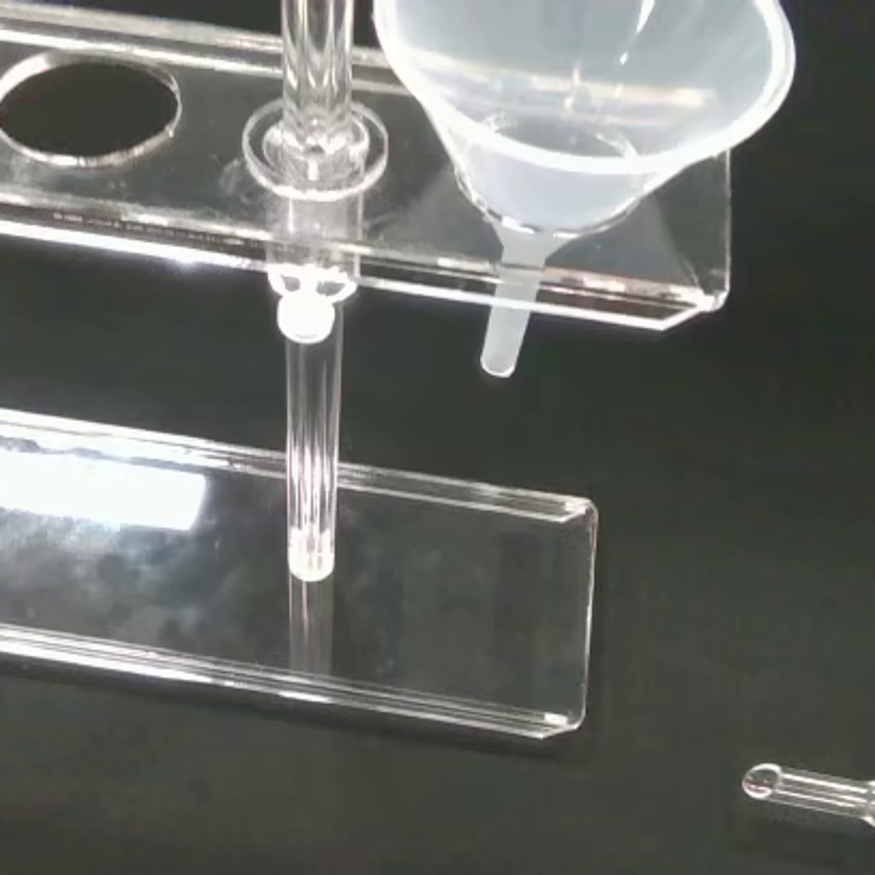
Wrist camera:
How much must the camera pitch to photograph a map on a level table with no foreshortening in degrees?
40
